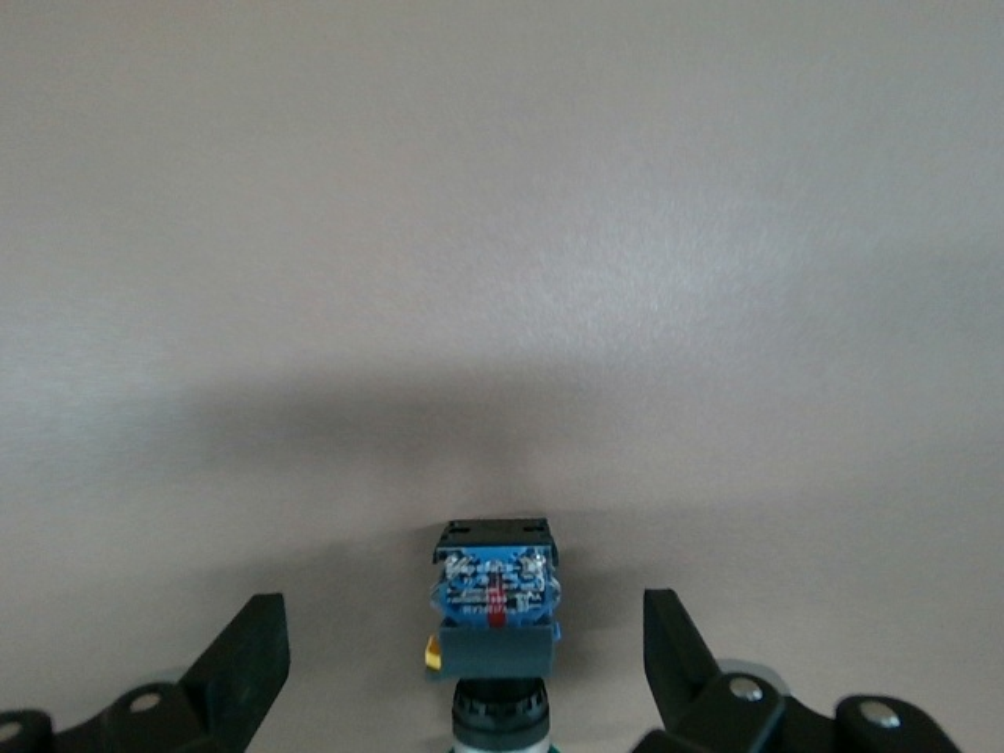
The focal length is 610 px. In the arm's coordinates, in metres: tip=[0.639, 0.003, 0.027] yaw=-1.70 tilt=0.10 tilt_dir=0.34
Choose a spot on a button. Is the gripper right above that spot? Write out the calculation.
Button: pixel (496, 612)
Where the gripper would land: (467, 593)
Error right in the picture ≈ 0.008 m
Error up in the picture ≈ -0.005 m
Picture right, in the arm's axes = (cos(yaw), sin(yaw)) = (cos(-1.70), sin(-1.70)) = (-0.129, -0.992)
Picture up, in the arm's axes = (-sin(yaw), cos(yaw)) = (0.992, -0.129)
Move = error right × picture right + error up × picture up = 0.008 × (-0.129, -0.992) + (-0.005) × (0.992, -0.129) = (-0.006, -0.007) m
Goal = tip + move = (0.639, 0.003) + (-0.006, -0.007) = (0.633, -0.004) m
Length of the move = √((-0.006)² + (-0.007)²) = 0.009 m
Lined up (within 0.02 m)? 0.009 < 0.02, so yes
